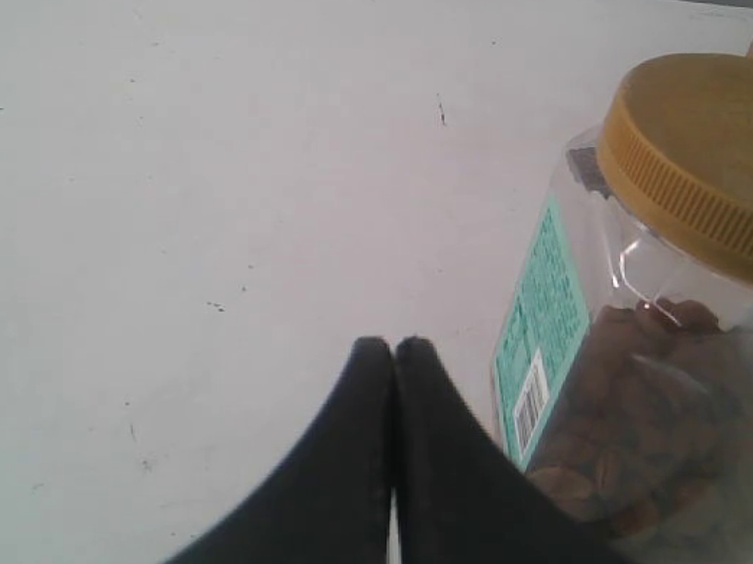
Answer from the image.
**Question:** To avoid the lid at (724, 149), does the gripper need to move down or up in the image?
**Answer:** Down.

**Question:** On the screen, which way vertically is the jar at (670, 362) from the lid at (724, 149)? Up or down?
**Answer:** Down.

**Question:** gripper close to the lid at (724, 149): should it move right or left to back off?
**Answer:** Left.

**Question:** is the jar at (670, 362) on the right or left of the robot hand in this shot?
**Answer:** Right.

**Question:** Does moving the gripper forward 4 cm result in the fingertips stopping short of the jar at (670, 362)? Answer yes or no.
**Answer:** Yes.

